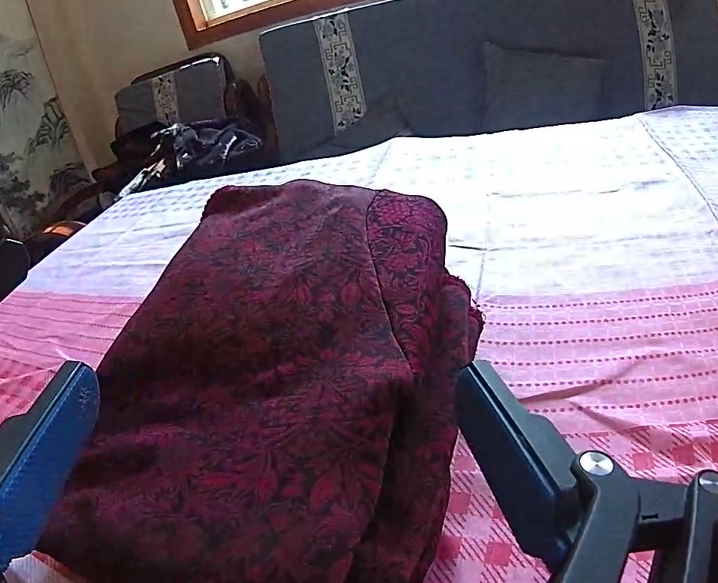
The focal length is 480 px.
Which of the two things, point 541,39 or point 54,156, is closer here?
point 541,39

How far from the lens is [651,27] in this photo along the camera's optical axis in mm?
1012

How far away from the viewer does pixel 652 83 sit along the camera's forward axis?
3.544ft

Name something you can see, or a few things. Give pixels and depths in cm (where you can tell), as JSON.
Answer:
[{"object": "maroon garment", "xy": [279, 389]}, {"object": "bed", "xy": [665, 266], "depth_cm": 36.2}]

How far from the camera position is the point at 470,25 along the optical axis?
1194mm

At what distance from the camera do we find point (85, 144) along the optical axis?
189.0 cm

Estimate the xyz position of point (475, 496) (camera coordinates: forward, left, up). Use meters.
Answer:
(0.233, -0.065, -0.109)

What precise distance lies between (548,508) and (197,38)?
1.950 meters

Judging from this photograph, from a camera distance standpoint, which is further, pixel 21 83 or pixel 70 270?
pixel 21 83

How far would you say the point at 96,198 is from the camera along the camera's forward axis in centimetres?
163.1

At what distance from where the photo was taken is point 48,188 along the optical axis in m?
1.765

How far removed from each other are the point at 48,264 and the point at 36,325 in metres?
0.232

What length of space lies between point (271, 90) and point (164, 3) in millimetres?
662

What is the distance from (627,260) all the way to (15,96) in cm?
221.0

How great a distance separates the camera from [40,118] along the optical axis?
5.430 ft

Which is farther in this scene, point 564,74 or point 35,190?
point 35,190

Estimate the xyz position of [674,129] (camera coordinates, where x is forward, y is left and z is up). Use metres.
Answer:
(0.578, -0.495, 0.221)

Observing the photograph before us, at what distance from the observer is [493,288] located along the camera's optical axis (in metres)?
0.395
